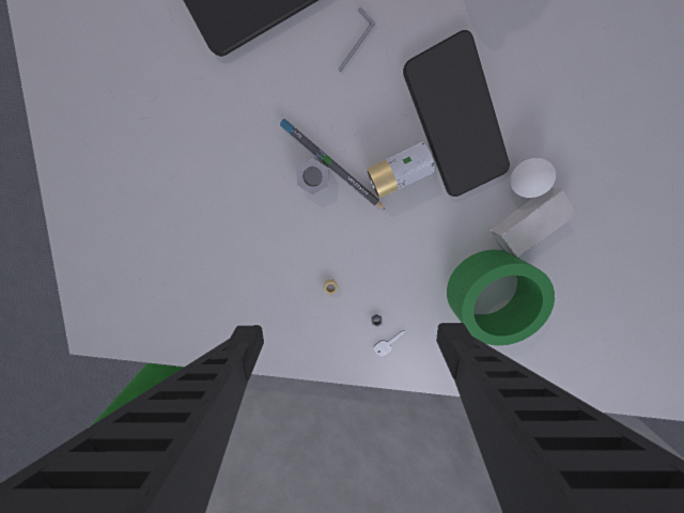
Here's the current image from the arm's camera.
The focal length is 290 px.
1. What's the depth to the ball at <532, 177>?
I'd estimate 288mm.
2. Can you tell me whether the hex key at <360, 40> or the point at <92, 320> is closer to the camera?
The hex key at <360, 40>, it seems.
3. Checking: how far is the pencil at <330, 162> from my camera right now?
The pencil at <330, 162> sits about 306mm away.
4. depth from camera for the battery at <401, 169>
286mm or so.
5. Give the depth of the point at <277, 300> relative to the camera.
Roughly 367mm.
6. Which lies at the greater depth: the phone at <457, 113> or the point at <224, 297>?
Looks like the point at <224, 297>.
